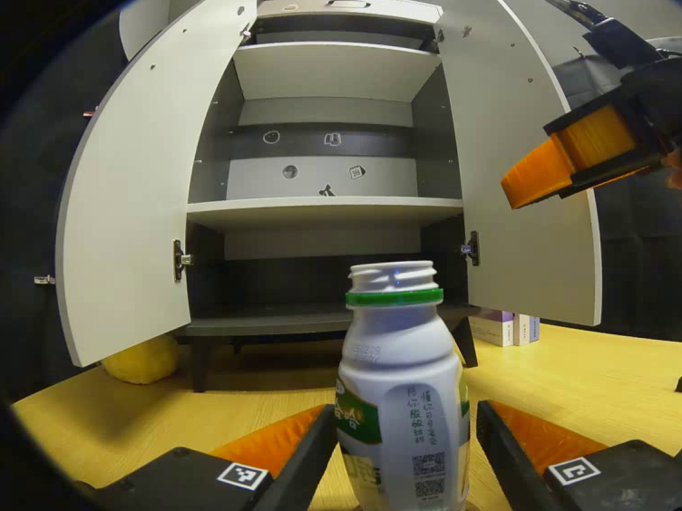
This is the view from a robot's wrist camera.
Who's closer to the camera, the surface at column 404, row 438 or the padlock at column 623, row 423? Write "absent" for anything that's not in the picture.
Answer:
absent
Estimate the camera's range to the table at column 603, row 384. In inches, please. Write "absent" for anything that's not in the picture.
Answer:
approx. 10.2 inches
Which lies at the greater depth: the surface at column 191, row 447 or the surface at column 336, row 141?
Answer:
the surface at column 336, row 141
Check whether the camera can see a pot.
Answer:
no
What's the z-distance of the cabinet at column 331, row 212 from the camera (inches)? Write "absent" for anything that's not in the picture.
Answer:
approx. 19.4 inches
